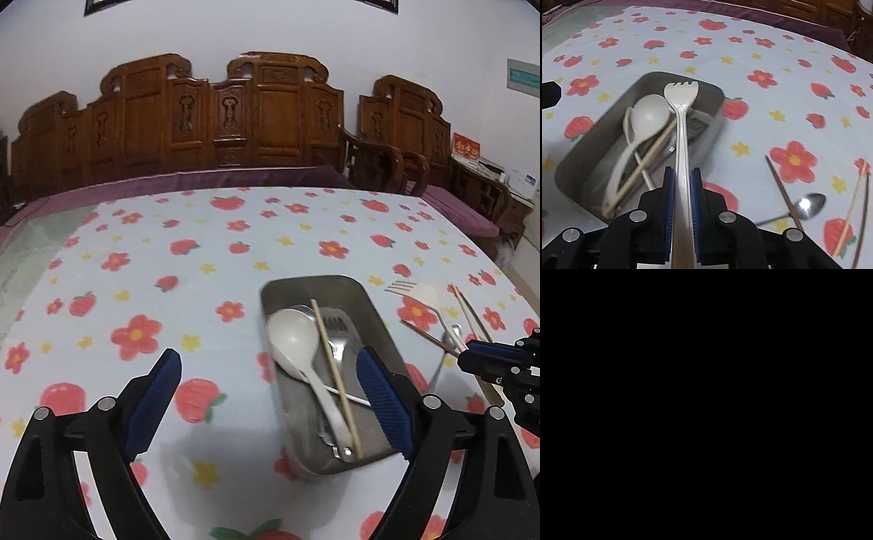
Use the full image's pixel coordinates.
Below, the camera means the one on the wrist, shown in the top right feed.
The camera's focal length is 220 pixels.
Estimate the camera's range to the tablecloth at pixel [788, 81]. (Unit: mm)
About 388 mm.

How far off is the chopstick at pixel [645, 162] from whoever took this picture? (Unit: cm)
About 23.6 cm.

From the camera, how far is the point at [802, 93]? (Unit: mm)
About 366 mm.

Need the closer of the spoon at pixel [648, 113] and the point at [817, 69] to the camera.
The spoon at pixel [648, 113].

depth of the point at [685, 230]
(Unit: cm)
About 9.9 cm.

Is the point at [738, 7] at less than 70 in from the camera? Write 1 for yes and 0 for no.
1

